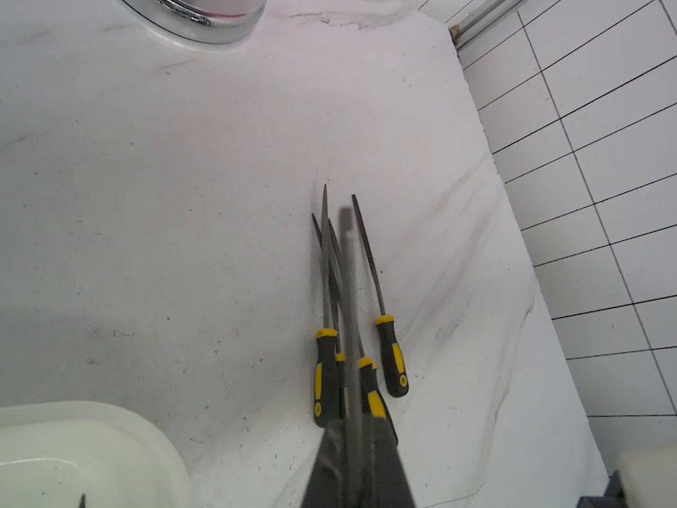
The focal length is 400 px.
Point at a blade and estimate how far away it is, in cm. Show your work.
Location: (374, 278)
Opposite edges: (353, 195), (384, 314)
Apparent size = sqrt((384 - 353)**2 + (314 - 195)**2) = 123 px
Real size ~ 10.9 cm
Depth = focal length * real size / apparent size = 400 * 10.9 / 123 = 35.4 cm
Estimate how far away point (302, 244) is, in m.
0.33
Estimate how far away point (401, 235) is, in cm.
42.9
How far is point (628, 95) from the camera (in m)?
0.56
